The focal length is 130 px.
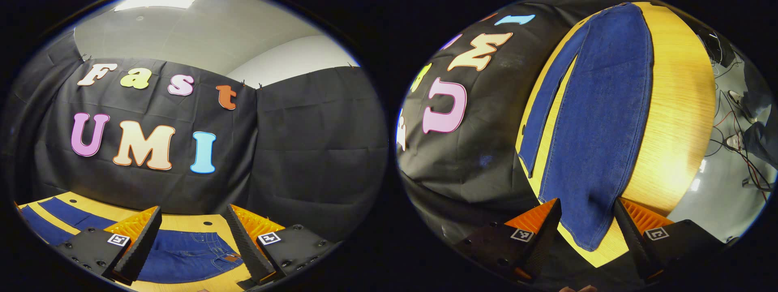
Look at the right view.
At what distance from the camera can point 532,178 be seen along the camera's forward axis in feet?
1.222

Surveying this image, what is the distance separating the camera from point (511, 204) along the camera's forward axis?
1.812 feet

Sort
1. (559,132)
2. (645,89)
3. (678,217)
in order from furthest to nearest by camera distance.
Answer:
1. (559,132)
2. (645,89)
3. (678,217)

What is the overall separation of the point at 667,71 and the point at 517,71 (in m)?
0.650

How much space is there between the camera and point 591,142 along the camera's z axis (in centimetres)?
17.9

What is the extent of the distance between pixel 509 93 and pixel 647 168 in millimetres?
654

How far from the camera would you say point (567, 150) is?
0.743ft

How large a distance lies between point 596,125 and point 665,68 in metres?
0.128

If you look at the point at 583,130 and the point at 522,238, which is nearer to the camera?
the point at 522,238

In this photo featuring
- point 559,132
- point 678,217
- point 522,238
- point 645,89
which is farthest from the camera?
point 559,132

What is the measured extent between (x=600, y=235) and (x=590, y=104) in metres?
0.224

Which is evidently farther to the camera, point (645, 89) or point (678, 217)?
point (645, 89)

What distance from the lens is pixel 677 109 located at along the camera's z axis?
3.78 inches

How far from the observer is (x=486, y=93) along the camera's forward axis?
42.6cm

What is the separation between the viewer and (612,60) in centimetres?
16.4

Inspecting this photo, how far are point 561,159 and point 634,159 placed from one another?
0.146 meters

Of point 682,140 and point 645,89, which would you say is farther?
point 645,89

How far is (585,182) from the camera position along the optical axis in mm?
179

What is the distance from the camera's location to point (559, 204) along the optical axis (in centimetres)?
13.7

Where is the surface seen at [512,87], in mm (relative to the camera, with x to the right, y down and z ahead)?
(-348, -320, 500)

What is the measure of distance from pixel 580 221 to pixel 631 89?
22.8 cm

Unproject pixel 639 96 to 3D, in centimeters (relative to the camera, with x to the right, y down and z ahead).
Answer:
(6.2, -6.5, 12.7)

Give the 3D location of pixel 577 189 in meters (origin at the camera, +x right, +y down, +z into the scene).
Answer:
(-0.009, 0.076, 0.190)
